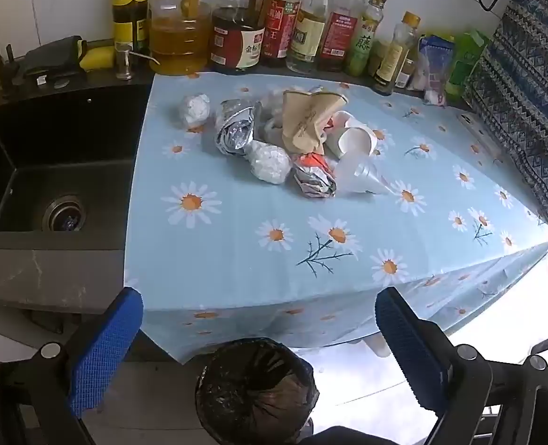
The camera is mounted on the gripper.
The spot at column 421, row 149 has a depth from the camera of 479 millimeters.
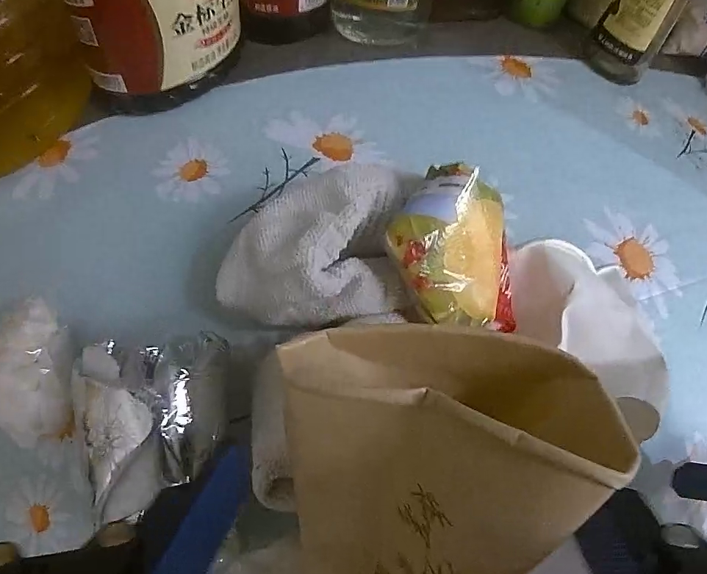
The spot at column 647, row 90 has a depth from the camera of 289 millimeters.
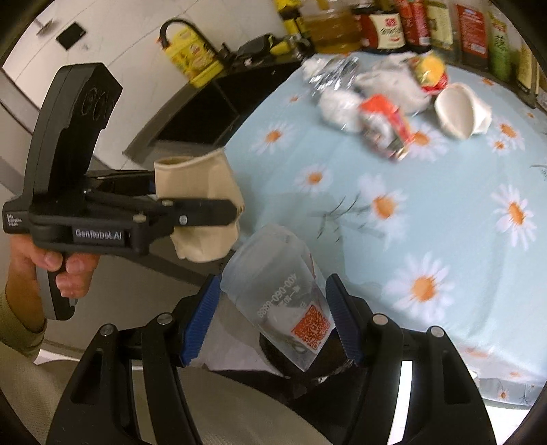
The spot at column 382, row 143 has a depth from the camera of 155 millimeters.
